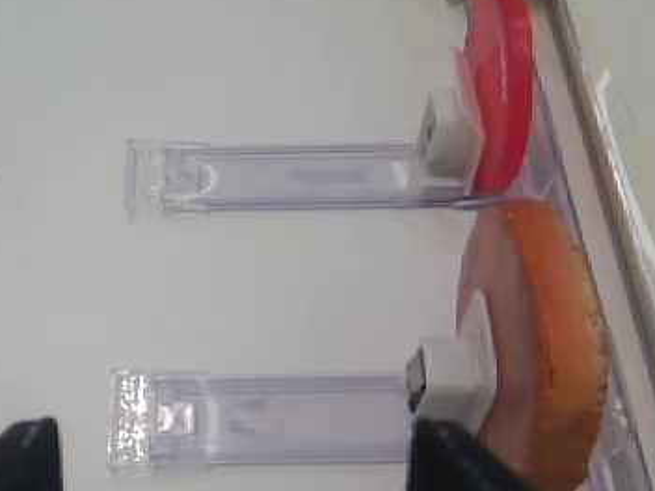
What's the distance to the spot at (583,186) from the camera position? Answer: 15.8 inches.
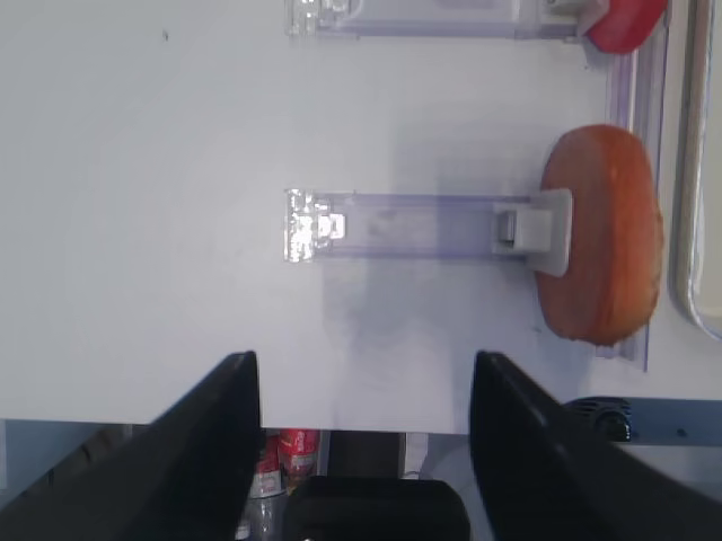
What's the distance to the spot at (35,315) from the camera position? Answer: 11.7 inches.
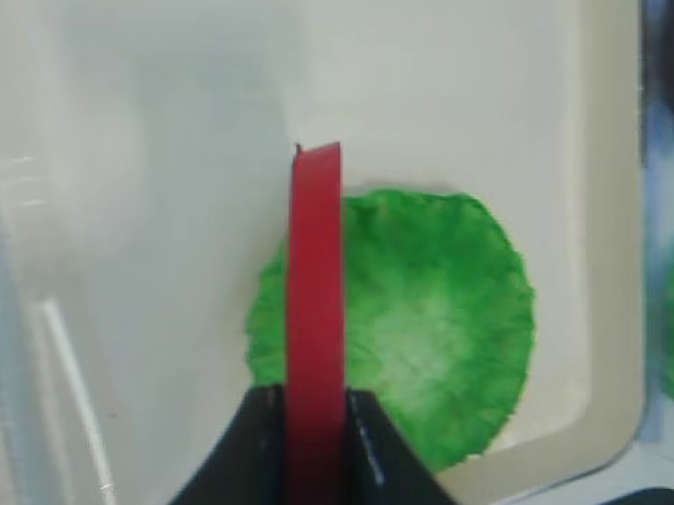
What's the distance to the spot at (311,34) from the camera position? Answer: 10.2 inches.
